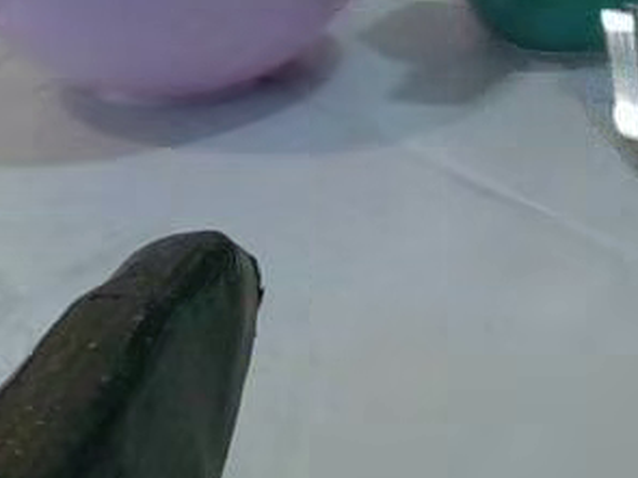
Work out how far point 295,433 is from the camera's viewpoint. (in inches) Leave out the unit. 6
the camera and point 511,306 less than 3.2 in apart? No.
i need the depth for point 228,401
(in inches) Leave out the unit. 4
what is distance of point 256,215 to the camera
(in inches) Leave out the unit. 9
Looking at this photo, is point 463,425 or point 213,239 farther from where the picture was taken? point 463,425
how far away is point 463,425 from point 111,437
(in inches) Leave out the unit. 4
1 in: is point 111,437 farther than that from the camera? Yes.
